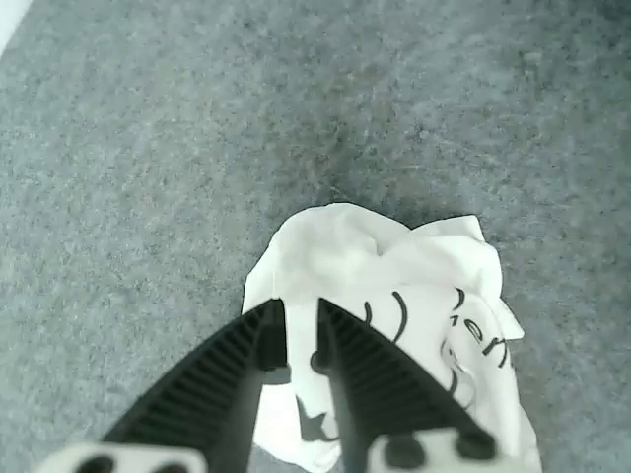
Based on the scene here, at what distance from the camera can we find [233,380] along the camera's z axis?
0.321ft

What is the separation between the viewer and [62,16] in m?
0.36

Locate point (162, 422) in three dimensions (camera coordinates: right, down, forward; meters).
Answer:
(-0.029, 0.035, 0.085)

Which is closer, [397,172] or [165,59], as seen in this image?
[397,172]

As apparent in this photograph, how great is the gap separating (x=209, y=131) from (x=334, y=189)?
10.2 cm

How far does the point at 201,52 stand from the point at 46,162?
152 millimetres

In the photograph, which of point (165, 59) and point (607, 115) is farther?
point (165, 59)

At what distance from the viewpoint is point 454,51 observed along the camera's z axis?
0.28 meters

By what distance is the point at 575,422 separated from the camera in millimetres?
246

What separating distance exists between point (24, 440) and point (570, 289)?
0.40m

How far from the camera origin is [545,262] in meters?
0.26

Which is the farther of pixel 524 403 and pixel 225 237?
pixel 225 237

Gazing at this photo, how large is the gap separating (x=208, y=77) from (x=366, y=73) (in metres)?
0.11

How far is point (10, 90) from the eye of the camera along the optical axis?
1.209 ft

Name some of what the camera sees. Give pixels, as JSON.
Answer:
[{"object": "white shirt", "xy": [394, 267]}]

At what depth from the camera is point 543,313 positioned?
25.5cm

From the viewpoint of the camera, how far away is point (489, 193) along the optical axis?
0.27m

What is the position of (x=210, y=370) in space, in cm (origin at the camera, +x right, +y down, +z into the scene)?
(-2.3, 2.9, 9.9)
